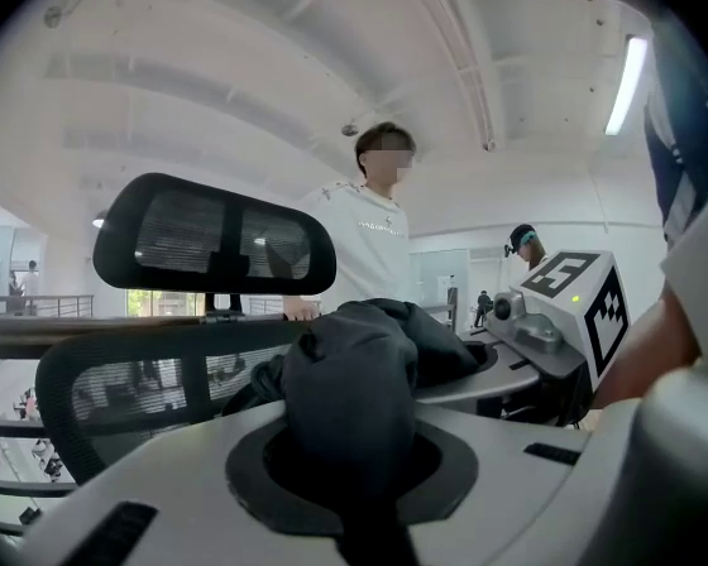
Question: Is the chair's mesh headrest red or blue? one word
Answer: Black

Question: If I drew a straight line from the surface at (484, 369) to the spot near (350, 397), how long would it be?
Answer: About 10 cm.

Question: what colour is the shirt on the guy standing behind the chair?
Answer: White with dark lettering

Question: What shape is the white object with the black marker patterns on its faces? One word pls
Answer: Cube

